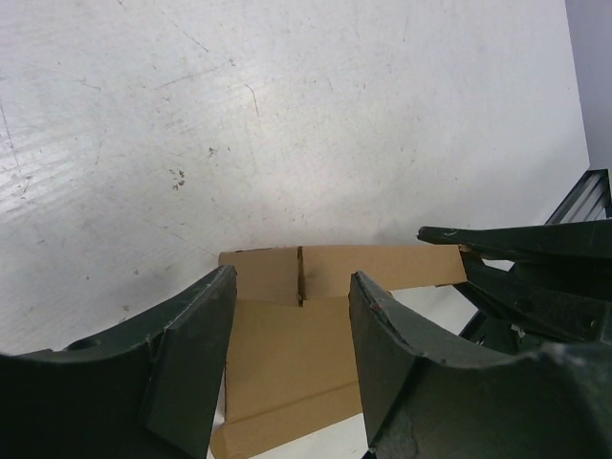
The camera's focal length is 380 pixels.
[request] From the camera, how far is the point at (175, 345)? No need to be exact. Answer in a sentence.
[reply] I'd say 84 millimeters.
[request] Please tell me the depth of the point at (40, 186) as seen from the camera. No need to be exact. Tell me briefly.
[reply] Estimated at 174 millimeters.
[request] am i right that the point at (311, 150) is further from camera than the point at (405, 382)
[reply] yes
[request] What's the camera depth reading for the point at (181, 364)? No need to be exact. Tell me briefly.
[reply] Roughly 88 millimeters.
[request] Could you estimate how far the point at (107, 230) is from the camera? No need to be exact. Answer in a sentence.
[reply] That's 191 millimeters.
